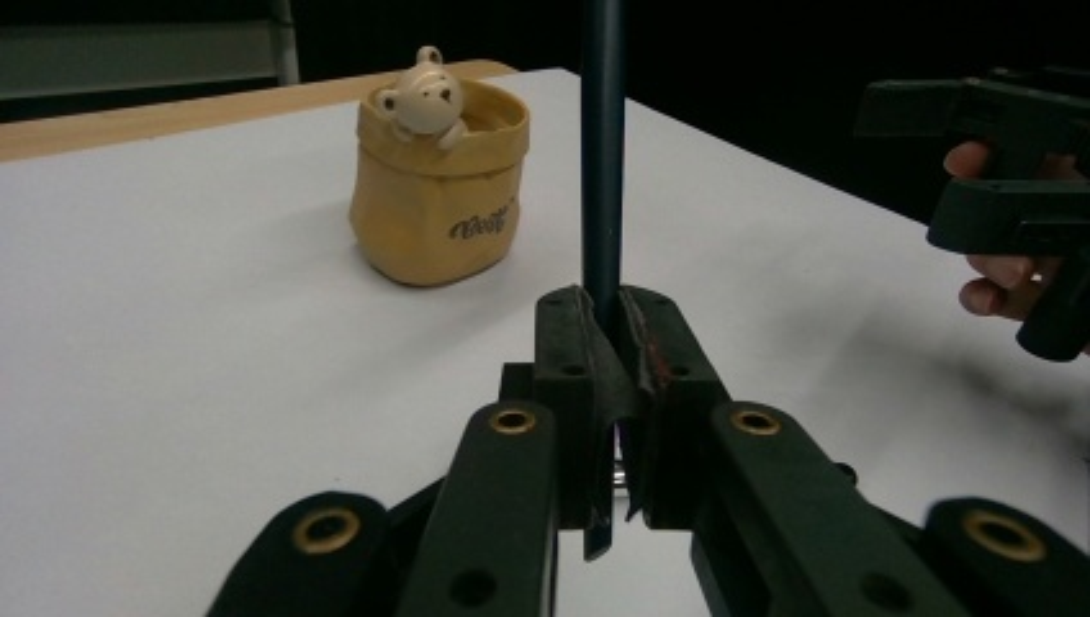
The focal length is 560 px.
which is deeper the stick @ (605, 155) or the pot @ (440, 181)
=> the pot
